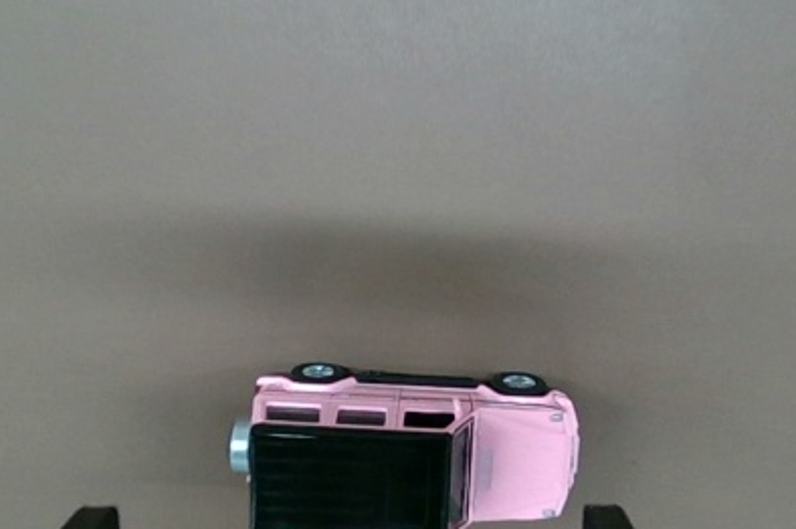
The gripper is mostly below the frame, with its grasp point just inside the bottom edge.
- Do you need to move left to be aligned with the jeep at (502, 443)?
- No
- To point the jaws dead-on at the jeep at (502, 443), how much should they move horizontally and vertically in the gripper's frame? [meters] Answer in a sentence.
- The in-plane displacement from the gripper axis to the jeep at (502, 443) amounts to 0.047 meters right and 0.029 meters down.
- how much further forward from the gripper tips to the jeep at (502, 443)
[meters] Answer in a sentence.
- The axial distance from the jaws to the jeep at (502, 443) is 0.124 meters.
